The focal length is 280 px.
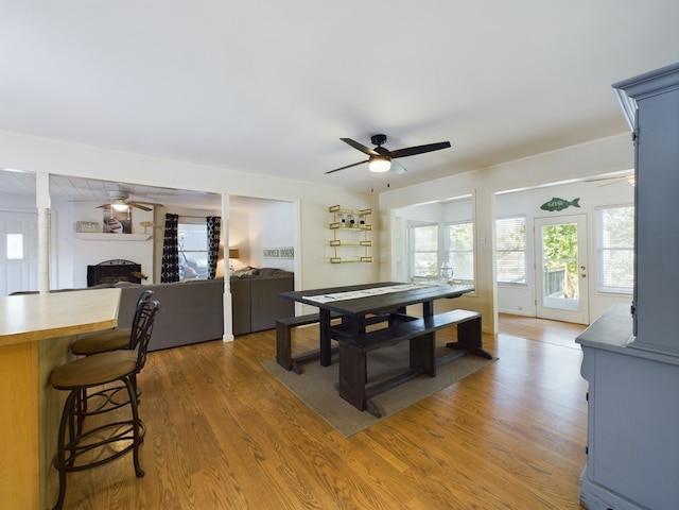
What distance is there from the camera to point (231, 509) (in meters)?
1.33

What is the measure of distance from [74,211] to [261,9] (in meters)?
6.74

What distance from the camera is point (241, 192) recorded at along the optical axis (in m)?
4.14

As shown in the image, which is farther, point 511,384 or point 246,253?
point 246,253

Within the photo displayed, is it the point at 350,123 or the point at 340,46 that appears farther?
the point at 350,123

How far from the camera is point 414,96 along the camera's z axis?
7.21 feet

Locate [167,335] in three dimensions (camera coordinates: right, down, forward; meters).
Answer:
(-2.20, 1.02, 3.61)

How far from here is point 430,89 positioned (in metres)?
2.12

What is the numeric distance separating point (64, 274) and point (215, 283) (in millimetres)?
4283

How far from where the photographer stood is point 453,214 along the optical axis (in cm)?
638

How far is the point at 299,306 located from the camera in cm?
456

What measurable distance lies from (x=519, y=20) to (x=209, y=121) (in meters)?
2.40

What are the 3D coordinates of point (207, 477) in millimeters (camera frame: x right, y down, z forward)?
(-714, 1201, 1525)

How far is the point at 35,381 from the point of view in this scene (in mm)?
1217

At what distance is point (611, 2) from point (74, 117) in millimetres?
3802

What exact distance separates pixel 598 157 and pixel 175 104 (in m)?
4.28

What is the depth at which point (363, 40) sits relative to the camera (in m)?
1.62

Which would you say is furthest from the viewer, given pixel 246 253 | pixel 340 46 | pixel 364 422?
pixel 246 253

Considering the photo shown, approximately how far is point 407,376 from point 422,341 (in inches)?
14.2

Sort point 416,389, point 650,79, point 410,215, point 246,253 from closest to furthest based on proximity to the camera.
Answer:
1. point 650,79
2. point 416,389
3. point 410,215
4. point 246,253

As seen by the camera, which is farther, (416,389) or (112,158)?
(112,158)

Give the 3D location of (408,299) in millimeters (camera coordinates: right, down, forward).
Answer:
(665, 422, 2703)

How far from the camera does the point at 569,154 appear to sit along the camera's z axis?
10.9 ft
